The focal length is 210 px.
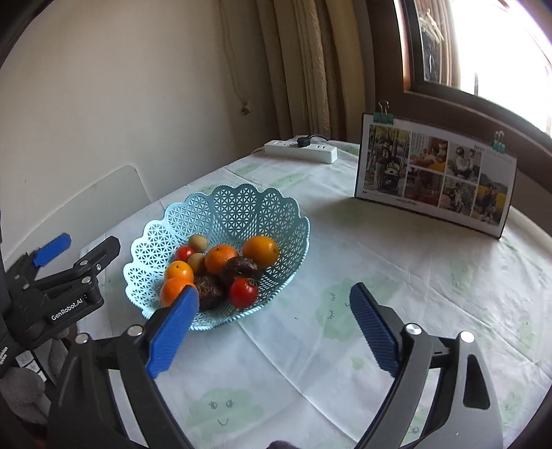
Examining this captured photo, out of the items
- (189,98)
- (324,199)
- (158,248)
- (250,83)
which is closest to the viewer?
(158,248)

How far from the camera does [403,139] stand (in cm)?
25.9

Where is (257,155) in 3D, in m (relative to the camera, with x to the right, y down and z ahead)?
(-0.044, -0.193, 0.542)

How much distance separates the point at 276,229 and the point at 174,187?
60.5 cm

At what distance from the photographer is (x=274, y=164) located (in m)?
0.475

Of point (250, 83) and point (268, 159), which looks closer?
point (268, 159)

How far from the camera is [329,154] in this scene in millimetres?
443

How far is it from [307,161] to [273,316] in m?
0.368

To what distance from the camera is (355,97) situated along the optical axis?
23.56 inches

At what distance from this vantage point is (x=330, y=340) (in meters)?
0.169

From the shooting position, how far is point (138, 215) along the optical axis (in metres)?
0.391

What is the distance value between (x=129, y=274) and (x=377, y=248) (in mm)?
300

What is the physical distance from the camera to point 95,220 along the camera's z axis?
0.546m

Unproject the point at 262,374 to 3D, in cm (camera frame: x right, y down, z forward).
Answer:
(-1.0, 12.7, 15.2)

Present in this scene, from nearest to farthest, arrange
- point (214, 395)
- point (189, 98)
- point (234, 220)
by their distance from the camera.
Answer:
point (214, 395) → point (234, 220) → point (189, 98)

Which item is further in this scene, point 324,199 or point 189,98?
point 189,98

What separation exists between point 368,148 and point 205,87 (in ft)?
2.074

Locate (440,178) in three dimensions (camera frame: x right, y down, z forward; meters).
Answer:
(0.256, -0.075, 0.246)

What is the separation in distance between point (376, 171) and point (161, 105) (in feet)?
2.217

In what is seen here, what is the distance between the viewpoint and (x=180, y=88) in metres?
0.561

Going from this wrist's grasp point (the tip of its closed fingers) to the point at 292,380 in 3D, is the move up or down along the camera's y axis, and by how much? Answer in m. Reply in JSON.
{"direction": "down", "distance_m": 0.093}

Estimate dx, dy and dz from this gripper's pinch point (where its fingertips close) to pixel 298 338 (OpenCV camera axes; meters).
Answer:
(0.022, 0.066, 0.046)

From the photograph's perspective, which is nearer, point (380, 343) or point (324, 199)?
point (380, 343)

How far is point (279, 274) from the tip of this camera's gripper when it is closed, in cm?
8.7

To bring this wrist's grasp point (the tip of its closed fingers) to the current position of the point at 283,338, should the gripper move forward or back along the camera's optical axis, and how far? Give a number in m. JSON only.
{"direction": "forward", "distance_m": 0.049}

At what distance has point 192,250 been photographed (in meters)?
0.260

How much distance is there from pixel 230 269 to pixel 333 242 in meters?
0.136
